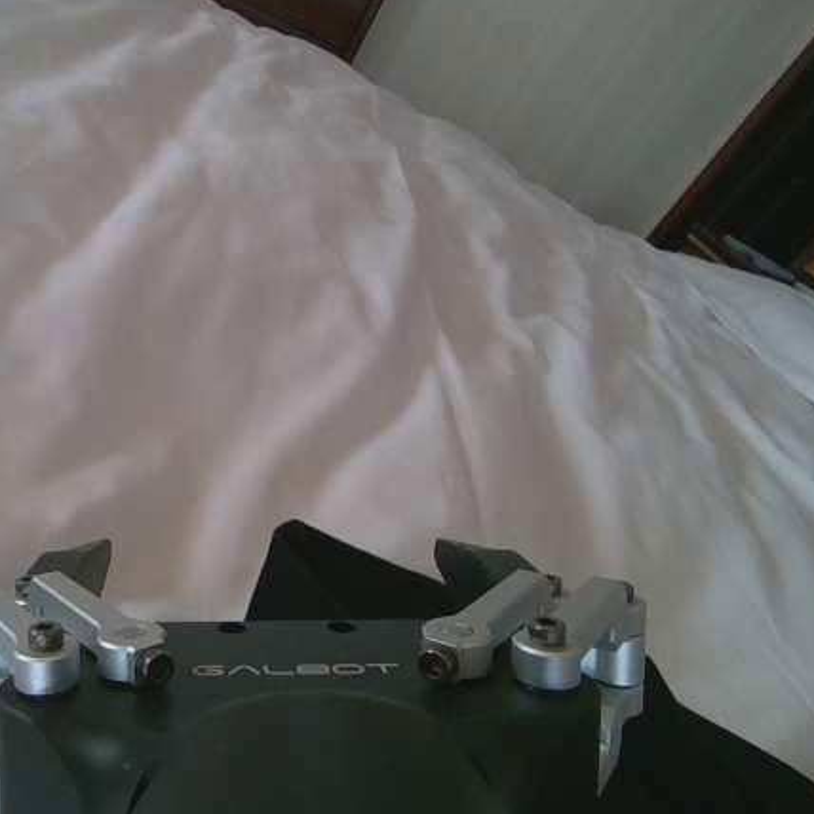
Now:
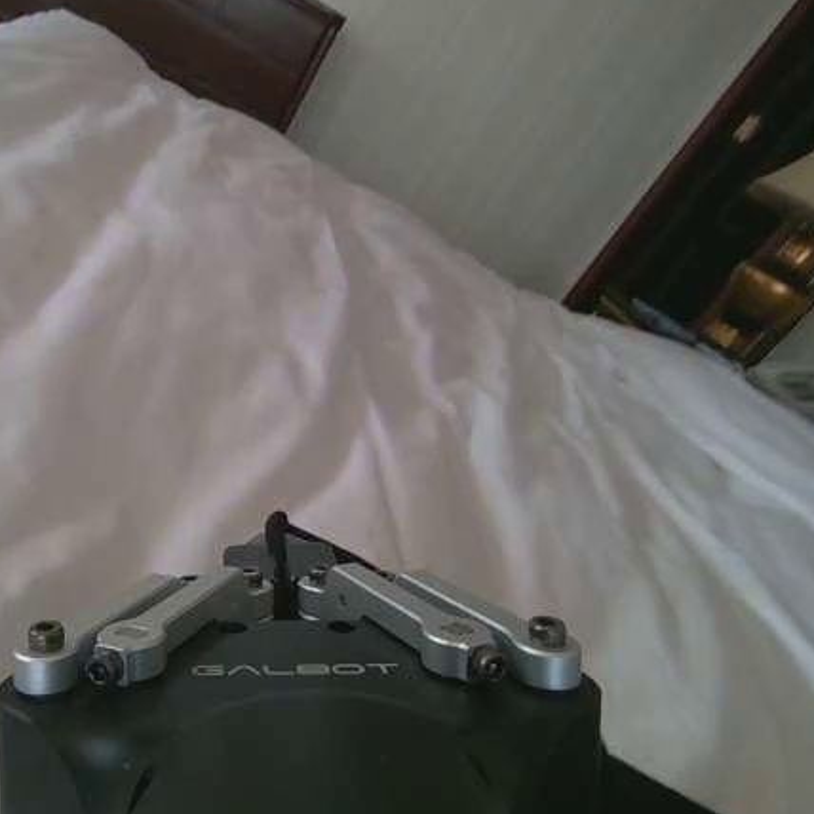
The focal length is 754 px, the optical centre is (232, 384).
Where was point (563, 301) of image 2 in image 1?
[648, 238]
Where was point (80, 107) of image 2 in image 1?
[135, 32]
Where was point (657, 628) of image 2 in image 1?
[756, 580]
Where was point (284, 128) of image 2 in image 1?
[350, 56]
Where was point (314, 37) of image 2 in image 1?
out of view
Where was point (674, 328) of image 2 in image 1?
[769, 266]
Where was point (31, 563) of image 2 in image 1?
[76, 495]
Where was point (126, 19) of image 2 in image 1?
out of view
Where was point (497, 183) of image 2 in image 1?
[576, 115]
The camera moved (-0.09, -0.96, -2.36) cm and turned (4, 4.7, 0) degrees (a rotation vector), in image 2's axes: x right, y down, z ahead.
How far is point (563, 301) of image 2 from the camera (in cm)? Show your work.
Match in image 1: (648, 238)
Lens distortion: small
Corrected for the turn = (648, 238) rotated by (-4, -4.7, 0) degrees = (567, 297)
Parallax in x = 567 − 563 = 4 px, too small to triangulate
Depth by eye ≈ 340.2 cm
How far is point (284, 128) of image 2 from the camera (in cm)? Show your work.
Match in image 1: (350, 56)
Lens distortion: small
Corrected for the turn = (350, 56) rotated by (-4, -4.7, 0) degrees = (285, 120)
Parallax in y = 120 − 128 = -8 px, too small to triangulate
Depth by eye ≈ 266.9 cm
